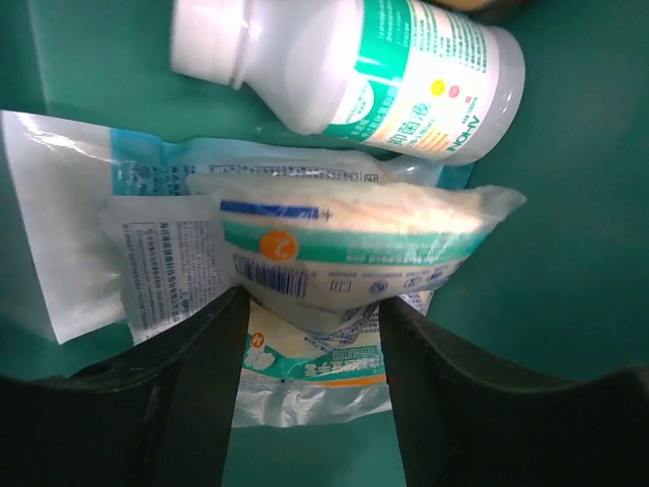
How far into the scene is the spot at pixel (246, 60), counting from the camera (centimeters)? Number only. 10.5
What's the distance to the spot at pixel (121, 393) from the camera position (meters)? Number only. 0.054
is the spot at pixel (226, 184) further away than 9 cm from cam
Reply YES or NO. YES.
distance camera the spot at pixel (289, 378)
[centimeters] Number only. 16.0
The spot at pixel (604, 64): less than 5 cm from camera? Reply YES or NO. NO.
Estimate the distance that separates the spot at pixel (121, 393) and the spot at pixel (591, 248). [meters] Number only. 0.107
